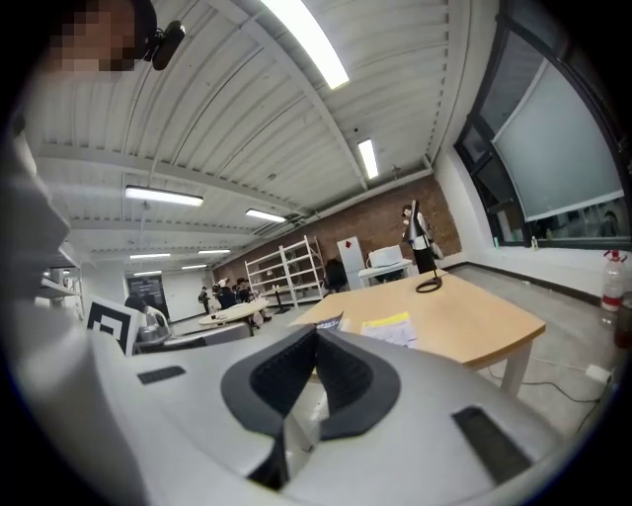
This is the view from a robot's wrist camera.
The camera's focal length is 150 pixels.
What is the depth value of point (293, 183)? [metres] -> ~3.028 metres.
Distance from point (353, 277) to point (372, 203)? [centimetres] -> ~213.4 centimetres.
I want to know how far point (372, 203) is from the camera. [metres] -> ~3.906 metres.
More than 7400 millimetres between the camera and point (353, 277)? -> No.
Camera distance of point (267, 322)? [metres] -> ~3.560 metres.
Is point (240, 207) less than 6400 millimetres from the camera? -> Yes.
